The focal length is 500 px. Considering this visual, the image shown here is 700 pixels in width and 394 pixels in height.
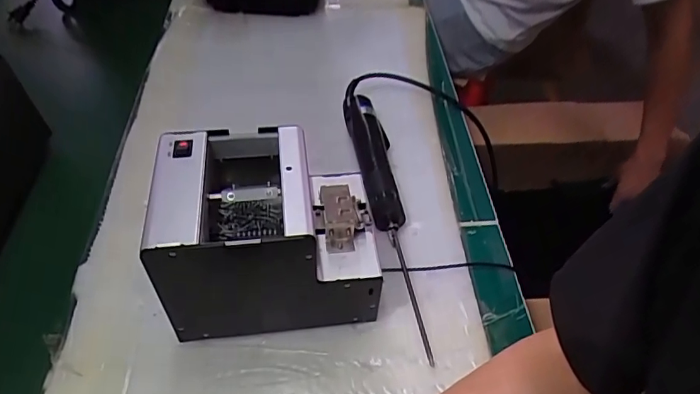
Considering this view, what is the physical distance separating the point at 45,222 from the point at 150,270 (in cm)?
39.8

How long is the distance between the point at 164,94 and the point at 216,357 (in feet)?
1.540

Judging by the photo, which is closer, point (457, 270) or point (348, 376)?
point (348, 376)

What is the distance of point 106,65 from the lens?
0.926m

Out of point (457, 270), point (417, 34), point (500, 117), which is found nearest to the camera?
point (457, 270)

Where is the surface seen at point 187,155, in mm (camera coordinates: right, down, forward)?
(-133, -34, 406)

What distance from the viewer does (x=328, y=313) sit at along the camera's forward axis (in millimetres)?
442

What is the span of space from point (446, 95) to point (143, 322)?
19.06 inches

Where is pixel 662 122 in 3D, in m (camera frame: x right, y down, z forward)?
(0.614, -0.146, 0.978)

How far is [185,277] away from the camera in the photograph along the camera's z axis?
37.2cm

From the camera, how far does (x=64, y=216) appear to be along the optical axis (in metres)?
0.666

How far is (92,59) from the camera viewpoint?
922 millimetres

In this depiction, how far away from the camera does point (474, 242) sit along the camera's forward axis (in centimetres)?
54.1

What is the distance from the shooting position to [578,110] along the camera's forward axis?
125.2 cm

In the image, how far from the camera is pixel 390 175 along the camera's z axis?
21.73 inches

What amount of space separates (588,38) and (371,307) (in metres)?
1.344

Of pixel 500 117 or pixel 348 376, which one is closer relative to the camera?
pixel 348 376

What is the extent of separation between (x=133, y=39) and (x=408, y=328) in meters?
0.723

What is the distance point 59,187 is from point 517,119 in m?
1.004

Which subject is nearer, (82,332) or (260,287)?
(260,287)

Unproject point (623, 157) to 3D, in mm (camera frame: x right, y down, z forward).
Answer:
(612, -89, 1115)

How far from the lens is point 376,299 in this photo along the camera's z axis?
0.435 meters

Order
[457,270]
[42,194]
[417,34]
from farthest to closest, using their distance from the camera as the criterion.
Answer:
1. [417,34]
2. [42,194]
3. [457,270]
